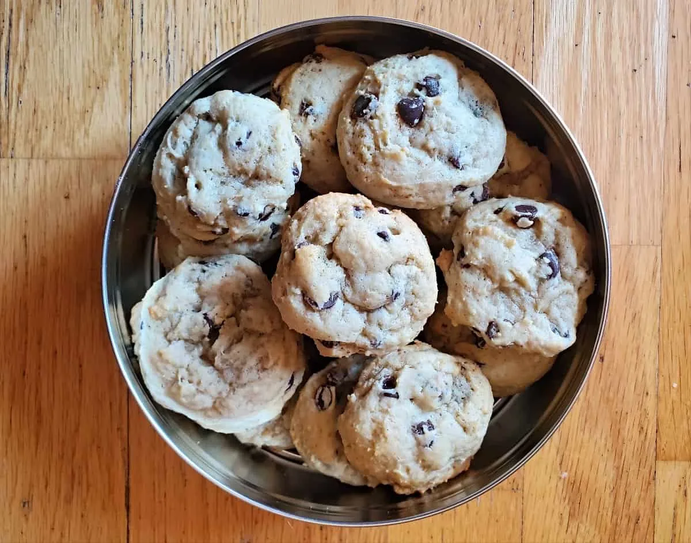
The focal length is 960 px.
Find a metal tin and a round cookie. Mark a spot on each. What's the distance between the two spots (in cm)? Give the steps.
Metal tin: pixel (281, 469), depth ≈ 41.7 cm
Round cookie: pixel (216, 345), depth ≈ 38.0 cm
Difference across the image ≈ 6.2 cm
Depth difference = 41.7 − 38.0 = 3.7 cm
Straight-line distance = √(difference across the image² + depth difference²) = √(6.2² + 3.7²) = 7.2 cm
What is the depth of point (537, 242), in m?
0.381
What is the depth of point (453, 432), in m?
0.379
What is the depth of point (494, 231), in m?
0.376
